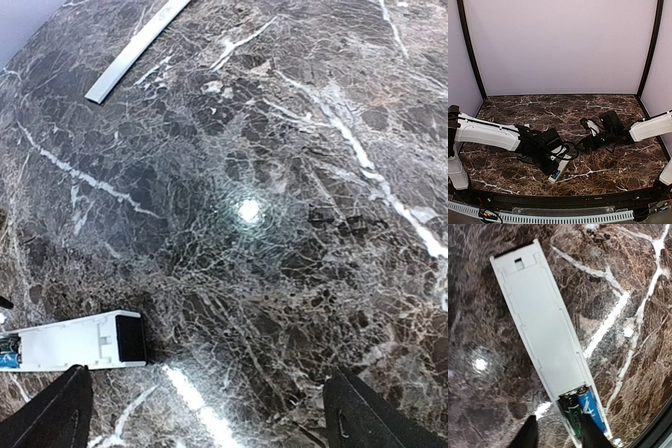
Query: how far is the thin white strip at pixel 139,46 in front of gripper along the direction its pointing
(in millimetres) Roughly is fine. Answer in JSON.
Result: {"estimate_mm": 248}
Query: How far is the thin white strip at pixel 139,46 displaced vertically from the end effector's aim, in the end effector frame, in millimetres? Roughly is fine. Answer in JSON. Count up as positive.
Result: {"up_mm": 124}
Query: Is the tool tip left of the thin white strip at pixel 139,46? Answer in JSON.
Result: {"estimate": false}
